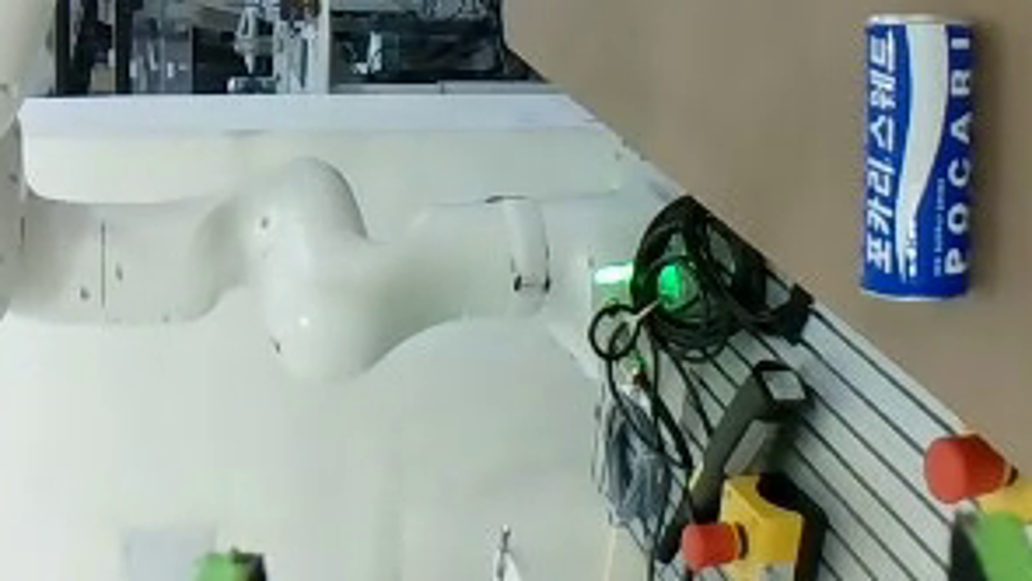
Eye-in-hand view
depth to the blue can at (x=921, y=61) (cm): 56.2
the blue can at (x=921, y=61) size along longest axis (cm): 13.0
